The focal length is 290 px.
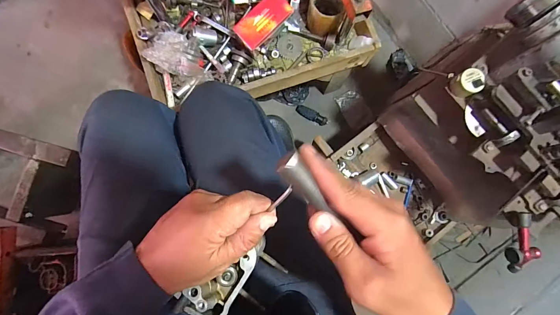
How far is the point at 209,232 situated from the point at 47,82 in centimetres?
104.1

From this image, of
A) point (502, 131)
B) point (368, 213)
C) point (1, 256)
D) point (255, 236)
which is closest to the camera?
point (368, 213)

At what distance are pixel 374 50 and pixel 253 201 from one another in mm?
567

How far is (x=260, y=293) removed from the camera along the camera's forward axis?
339mm

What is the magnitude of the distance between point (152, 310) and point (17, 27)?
4.111 feet

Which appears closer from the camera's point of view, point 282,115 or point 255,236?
point 255,236

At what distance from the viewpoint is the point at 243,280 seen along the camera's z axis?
30.5cm

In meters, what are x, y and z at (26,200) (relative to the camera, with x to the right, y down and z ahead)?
(-0.659, 0.111, 0.743)

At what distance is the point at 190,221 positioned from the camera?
8.85 inches

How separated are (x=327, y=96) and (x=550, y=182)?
2.159 feet

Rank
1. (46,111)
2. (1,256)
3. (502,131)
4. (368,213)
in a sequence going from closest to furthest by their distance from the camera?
(368,213)
(502,131)
(1,256)
(46,111)

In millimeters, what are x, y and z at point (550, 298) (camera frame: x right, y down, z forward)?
(651, 338, 686)

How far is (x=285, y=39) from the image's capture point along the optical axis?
27.65 inches

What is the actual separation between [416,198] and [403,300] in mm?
601

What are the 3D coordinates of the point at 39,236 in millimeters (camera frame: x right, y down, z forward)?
(-595, 196, 707)

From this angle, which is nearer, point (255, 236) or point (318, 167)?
point (318, 167)

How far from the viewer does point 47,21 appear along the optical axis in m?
1.001

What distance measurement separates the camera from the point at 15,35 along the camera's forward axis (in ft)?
3.283

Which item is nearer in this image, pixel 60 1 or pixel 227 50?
pixel 227 50

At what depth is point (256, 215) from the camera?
241 millimetres

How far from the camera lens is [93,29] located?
3.370 ft

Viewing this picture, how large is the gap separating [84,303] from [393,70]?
1003 millimetres

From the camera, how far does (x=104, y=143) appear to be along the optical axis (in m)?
0.370
